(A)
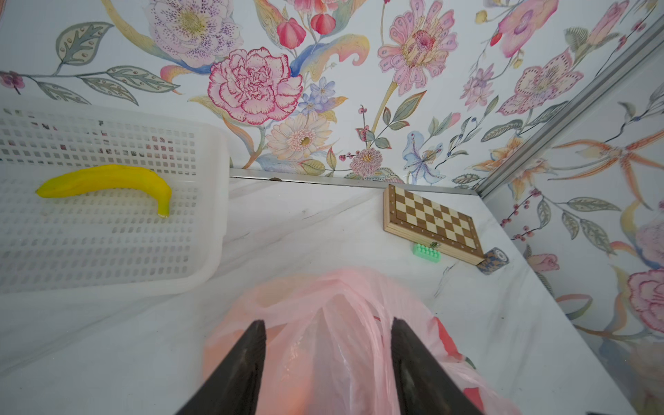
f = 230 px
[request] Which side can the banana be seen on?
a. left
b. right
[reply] a
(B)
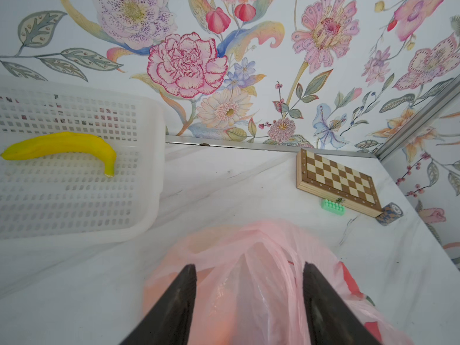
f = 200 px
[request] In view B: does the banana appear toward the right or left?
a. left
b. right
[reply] a
